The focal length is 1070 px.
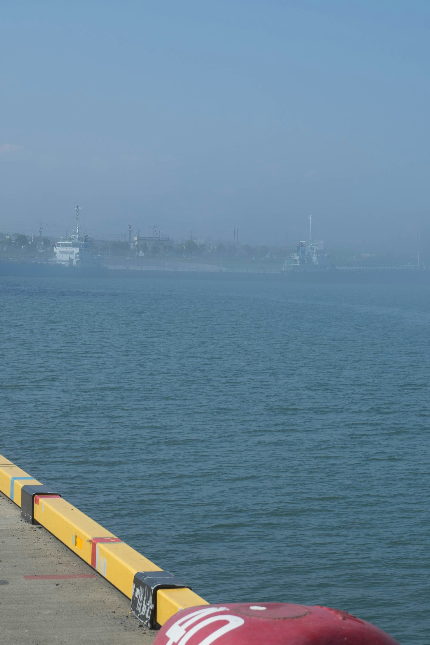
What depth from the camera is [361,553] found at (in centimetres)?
1406

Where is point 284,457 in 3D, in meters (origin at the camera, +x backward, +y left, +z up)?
(-21.05, -1.38, -2.70)

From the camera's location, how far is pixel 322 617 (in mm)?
3874

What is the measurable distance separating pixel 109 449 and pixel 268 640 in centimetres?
1836

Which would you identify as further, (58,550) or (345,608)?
(345,608)

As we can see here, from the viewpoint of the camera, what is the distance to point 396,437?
952 inches

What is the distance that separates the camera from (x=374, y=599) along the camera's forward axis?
39.9ft

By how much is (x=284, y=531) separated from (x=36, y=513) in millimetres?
6079

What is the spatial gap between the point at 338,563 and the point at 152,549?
250cm

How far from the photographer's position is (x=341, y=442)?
2335 centimetres

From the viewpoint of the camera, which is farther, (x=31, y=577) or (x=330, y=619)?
(x=31, y=577)

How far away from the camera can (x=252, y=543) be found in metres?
14.5

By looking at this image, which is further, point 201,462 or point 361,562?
point 201,462

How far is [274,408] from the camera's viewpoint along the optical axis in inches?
1133

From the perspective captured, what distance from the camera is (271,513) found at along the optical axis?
636 inches

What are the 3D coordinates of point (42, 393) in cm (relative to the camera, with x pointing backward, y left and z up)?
(-3183, 510, -212)

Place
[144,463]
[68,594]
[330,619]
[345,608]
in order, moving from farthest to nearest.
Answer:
1. [144,463]
2. [345,608]
3. [68,594]
4. [330,619]

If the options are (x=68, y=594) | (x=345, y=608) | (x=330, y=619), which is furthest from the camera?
(x=345, y=608)

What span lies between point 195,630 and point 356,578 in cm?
947

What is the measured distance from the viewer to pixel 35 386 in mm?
33420

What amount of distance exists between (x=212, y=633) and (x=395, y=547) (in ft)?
36.4

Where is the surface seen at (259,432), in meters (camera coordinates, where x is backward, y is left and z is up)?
(-24.32, -1.02, -2.53)

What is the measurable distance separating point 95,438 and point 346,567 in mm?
10830
